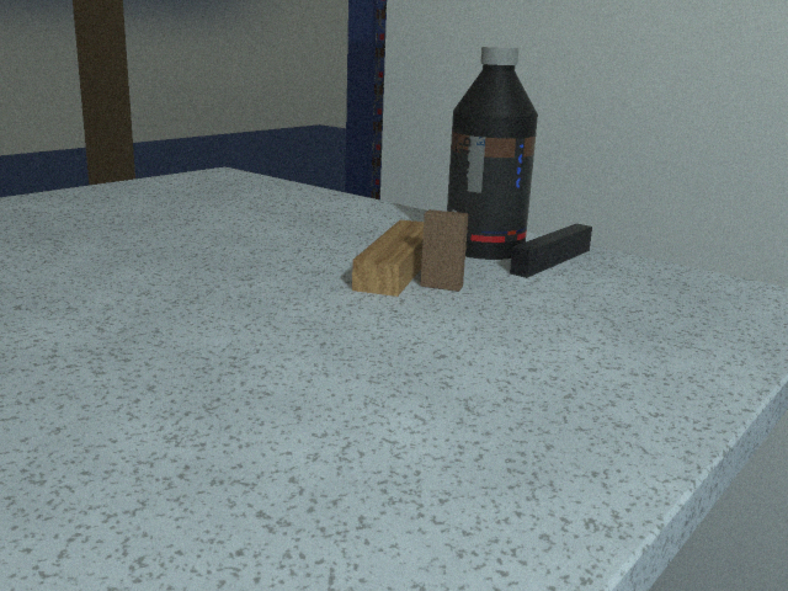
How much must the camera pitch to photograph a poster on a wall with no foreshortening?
19 deg
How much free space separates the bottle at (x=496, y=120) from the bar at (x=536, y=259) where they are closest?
2.0 cm
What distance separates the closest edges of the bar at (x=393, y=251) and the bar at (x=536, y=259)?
6.8 cm
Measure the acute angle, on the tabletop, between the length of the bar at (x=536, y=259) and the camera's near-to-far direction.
38 deg
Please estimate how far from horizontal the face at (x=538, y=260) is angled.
90 deg
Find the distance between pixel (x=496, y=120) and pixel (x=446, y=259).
12.9 cm
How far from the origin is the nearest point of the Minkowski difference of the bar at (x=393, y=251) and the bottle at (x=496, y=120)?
0.8 cm
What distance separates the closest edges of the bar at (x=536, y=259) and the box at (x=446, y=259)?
5.5 cm
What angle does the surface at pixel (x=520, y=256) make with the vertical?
1 deg
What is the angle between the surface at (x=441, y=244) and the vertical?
0 deg
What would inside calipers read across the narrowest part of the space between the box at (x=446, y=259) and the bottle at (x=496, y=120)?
7.9 cm
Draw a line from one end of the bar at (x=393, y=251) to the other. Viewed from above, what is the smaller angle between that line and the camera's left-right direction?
75 deg
